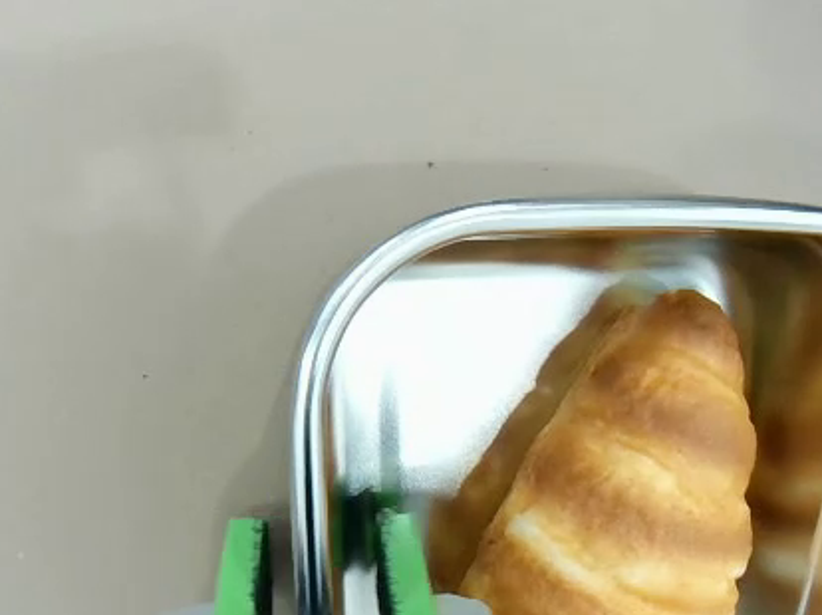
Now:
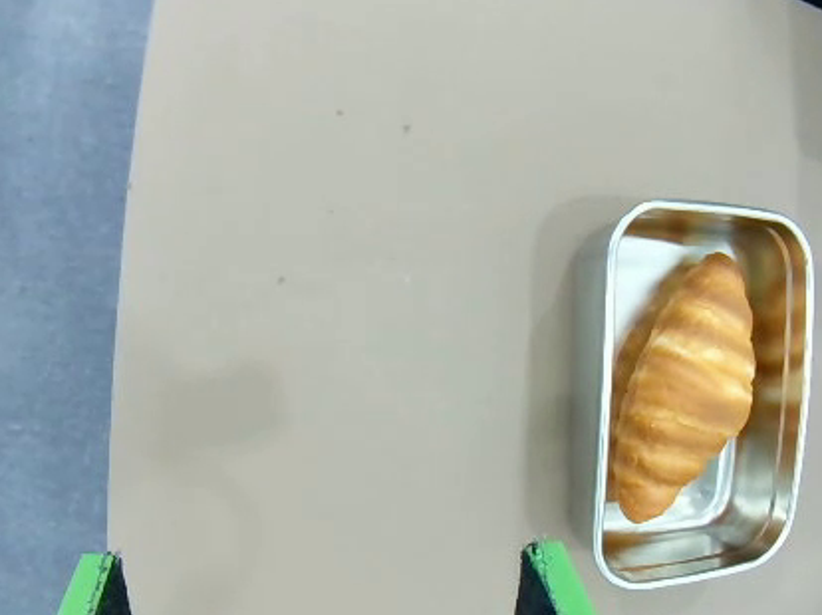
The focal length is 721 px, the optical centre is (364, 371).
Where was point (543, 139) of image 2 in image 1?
[221, 43]
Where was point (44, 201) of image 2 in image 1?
out of view
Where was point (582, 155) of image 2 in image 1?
[330, 69]
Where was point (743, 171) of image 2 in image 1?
[748, 88]
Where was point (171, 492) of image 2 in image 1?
out of view
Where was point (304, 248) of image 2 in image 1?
out of view
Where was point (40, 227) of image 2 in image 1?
out of view
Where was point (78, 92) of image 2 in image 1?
out of view
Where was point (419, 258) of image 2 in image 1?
out of view
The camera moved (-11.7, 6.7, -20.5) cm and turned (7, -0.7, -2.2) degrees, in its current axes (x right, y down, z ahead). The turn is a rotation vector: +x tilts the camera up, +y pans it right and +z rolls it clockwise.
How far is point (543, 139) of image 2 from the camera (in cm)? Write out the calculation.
Same point in image 1: (221, 43)
Lens distortion: too large to triangulate
Depth ~ 35.0 cm
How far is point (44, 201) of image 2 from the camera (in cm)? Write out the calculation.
Same point in image 1: out of view, so can't triangulate
Depth ~ 113.9 cm
